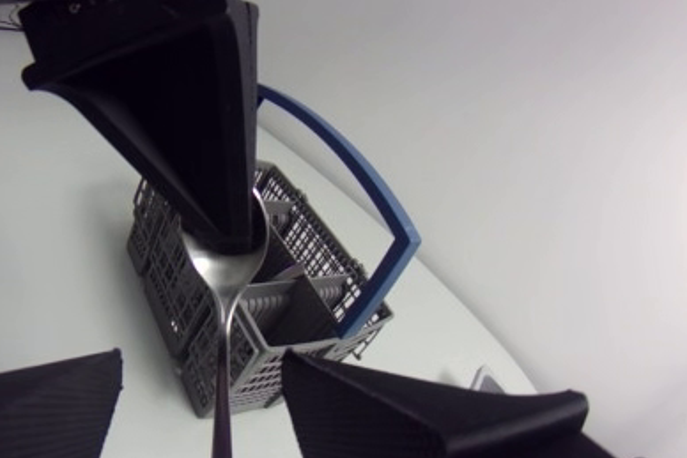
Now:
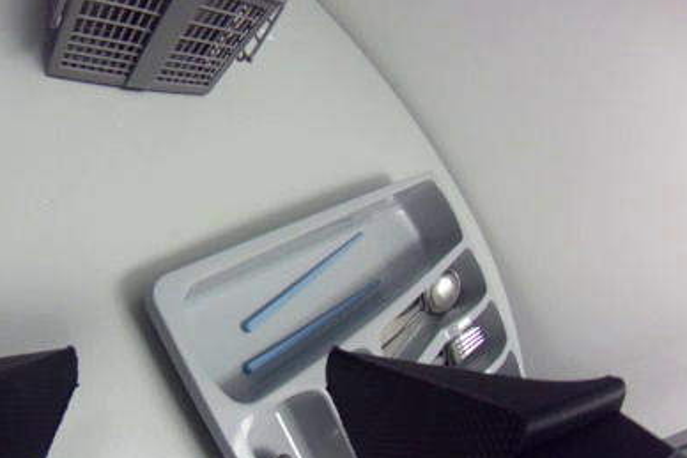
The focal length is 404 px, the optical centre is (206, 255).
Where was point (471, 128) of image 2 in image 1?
[496, 280]
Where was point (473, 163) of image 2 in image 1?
[502, 309]
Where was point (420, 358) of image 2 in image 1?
out of view
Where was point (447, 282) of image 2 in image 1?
hidden
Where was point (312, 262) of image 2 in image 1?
out of view
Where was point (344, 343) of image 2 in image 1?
out of view
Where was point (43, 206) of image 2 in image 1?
out of view
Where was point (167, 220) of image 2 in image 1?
out of view
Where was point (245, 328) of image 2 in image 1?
out of view
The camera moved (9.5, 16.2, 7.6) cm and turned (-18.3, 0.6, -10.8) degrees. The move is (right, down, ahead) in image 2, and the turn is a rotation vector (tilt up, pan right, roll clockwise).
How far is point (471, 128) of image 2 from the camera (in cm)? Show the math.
Match in image 1: (496, 280)
Lens distortion: too large to triangulate
Depth ≈ 53.8 cm
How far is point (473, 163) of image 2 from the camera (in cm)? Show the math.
Match in image 1: (502, 309)
Lens distortion: too large to triangulate
Depth ≈ 55.9 cm
